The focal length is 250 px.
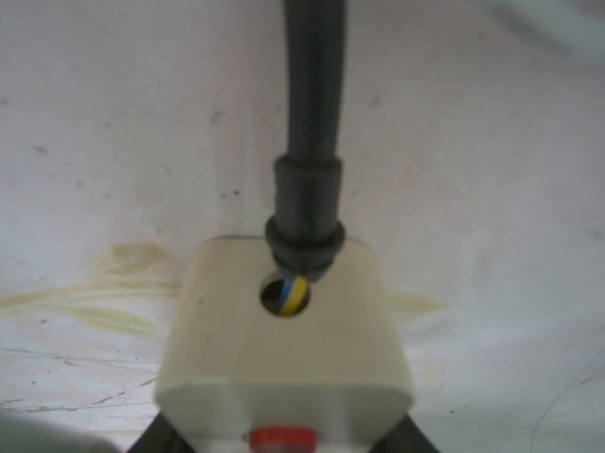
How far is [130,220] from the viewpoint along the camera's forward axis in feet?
0.18

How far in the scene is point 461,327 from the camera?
0.09m

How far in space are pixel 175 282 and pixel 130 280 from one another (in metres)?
0.01

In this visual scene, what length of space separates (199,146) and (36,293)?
71 millimetres

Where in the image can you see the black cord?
(314,98)

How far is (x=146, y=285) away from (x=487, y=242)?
0.09 meters

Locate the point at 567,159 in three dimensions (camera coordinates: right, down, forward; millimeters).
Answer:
(50, -12, 53)

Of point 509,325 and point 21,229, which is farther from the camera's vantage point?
point 509,325

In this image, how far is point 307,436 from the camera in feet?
0.20

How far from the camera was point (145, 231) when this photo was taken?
0.06 meters

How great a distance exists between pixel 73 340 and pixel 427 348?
13.1cm

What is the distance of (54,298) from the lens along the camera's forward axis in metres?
0.07

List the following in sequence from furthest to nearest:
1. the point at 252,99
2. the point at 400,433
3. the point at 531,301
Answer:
the point at 531,301, the point at 400,433, the point at 252,99

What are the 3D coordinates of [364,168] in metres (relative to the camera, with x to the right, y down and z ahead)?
(0.012, -0.011, 0.051)

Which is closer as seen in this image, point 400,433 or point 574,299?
point 400,433

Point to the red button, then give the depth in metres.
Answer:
(275, 439), 0.060 metres

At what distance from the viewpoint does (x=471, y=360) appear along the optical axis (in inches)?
4.36

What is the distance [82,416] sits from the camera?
13.7 centimetres

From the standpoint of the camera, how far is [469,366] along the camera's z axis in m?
0.11
